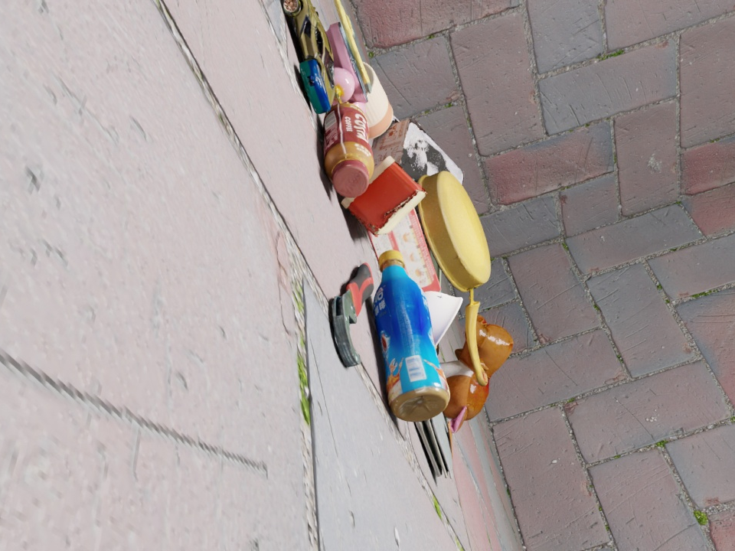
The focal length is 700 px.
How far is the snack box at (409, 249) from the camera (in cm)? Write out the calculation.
Edges: (410, 210), (440, 291)
Physical size ~ 12.7 cm
Size in the image = sqrt((440 - 410)**2 + (291 - 210)**2) = 86 px
Distance from the camera = focal length * physical size / size in the image = 700 * 12.7 / 86 = 103.4 cm
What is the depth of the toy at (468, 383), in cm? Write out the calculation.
Edges: (504, 327), (450, 430)
Physical size ~ 20.7 cm
Size in the image = sqrt((504 - 450)**2 + (430 - 327)**2) = 116 px
Distance from the camera = focal length * physical size / size in the image = 700 * 20.7 / 116 = 124.9 cm
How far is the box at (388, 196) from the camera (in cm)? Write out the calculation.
Edges: (408, 174), (360, 223)
Physical size ~ 8.9 cm
Size in the image = sqrt((408 - 360)**2 + (223 - 174)**2) = 69 px
Distance from the camera = focal length * physical size / size in the image = 700 * 8.9 / 69 = 90.3 cm
